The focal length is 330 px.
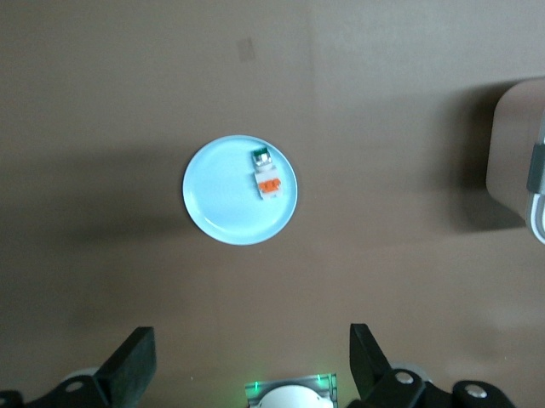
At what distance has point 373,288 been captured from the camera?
2.060ft

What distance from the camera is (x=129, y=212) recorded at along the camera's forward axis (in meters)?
0.553

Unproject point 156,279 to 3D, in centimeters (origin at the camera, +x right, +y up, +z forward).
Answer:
(-21.6, -13.0, 59.7)

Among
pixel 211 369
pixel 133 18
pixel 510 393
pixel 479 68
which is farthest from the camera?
pixel 510 393

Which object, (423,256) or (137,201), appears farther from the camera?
(423,256)

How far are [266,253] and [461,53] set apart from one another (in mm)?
445

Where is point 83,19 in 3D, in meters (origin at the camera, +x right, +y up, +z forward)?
(-0.266, 0.262, 0.454)

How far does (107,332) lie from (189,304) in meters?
0.173

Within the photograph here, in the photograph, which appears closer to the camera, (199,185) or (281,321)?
(199,185)

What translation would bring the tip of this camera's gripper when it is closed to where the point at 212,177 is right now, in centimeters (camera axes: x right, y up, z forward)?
(-9.1, 11.2, 37.0)

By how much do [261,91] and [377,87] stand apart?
0.583 ft

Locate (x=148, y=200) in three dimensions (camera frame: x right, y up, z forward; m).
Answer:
(-0.210, 0.013, 0.547)

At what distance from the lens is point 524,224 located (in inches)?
23.47

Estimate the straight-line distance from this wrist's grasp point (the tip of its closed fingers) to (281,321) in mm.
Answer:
505

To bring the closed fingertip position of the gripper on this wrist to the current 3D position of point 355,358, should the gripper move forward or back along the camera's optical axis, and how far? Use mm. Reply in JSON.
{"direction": "back", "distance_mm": 26}

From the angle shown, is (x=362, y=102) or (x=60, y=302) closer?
(x=362, y=102)

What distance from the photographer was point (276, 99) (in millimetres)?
503

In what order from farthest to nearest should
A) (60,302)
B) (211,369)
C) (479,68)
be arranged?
(211,369)
(60,302)
(479,68)

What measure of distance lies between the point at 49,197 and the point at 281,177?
0.381 m

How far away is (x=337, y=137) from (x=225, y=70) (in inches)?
7.88

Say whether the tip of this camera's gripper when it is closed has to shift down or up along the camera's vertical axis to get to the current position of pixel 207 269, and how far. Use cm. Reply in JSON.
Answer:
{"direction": "down", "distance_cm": 4.9}

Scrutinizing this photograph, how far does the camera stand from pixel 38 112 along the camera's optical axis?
49.2 centimetres

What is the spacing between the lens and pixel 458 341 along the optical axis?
0.682m

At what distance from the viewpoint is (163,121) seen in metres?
0.506

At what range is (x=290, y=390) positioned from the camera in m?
0.685

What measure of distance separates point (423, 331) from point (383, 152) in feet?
1.275

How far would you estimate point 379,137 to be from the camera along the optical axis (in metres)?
0.531
